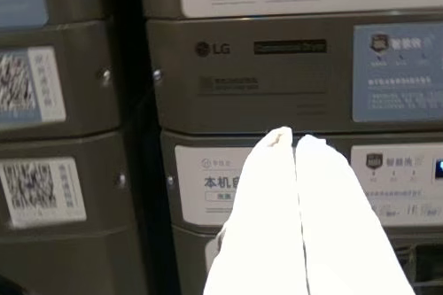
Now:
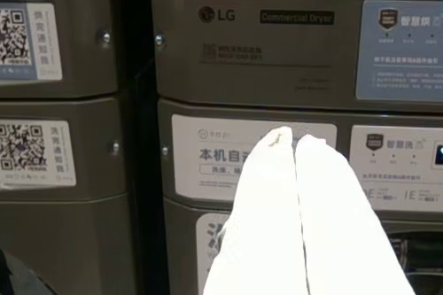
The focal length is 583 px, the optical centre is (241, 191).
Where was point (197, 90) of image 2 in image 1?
[197, 122]
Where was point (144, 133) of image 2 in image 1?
[149, 167]
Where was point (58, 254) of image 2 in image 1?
[73, 285]
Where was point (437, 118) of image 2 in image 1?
[434, 134]
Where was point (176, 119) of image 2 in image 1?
[179, 150]
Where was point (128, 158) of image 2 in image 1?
[135, 190]
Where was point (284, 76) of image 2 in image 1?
[282, 103]
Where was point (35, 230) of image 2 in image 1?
[50, 264]
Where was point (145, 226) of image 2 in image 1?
[156, 251]
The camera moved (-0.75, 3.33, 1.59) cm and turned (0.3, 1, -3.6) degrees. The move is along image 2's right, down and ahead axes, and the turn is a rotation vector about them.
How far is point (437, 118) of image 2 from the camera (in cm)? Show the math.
In image 1: (434, 134)
Lens distortion: small
Without the rotation = (434, 134) rotated by (-0.3, -1, 3.6) degrees = (426, 149)
Disparity in y = 149 - 118 = 31 px
Pixels from centre = 149 - 191 = -42 px
Depth = (focal length * move down - pixels from centre * move ahead) / disparity = (583 * 3.33 - (-42) * 1.59) / 31 = (1941.39 - (-66.78)) / 31 = 2008.17 / 31 = 64.8 cm
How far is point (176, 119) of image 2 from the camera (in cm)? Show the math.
In image 1: (179, 150)
Lens distortion: small
Without the rotation = (179, 150) rotated by (-0.3, -1, 3.6) degrees = (171, 149)
Disparity in y = 149 - 119 = 30 px
Pixels from centre = 149 - 191 = -42 px
Depth = (focal length * move down - pixels from centre * move ahead) / disparity = (583 * 3.33 - (-42) * 1.59) / 30 = (1941.39 - (-66.78)) / 30 = 2008.17 / 30 = 66.9 cm
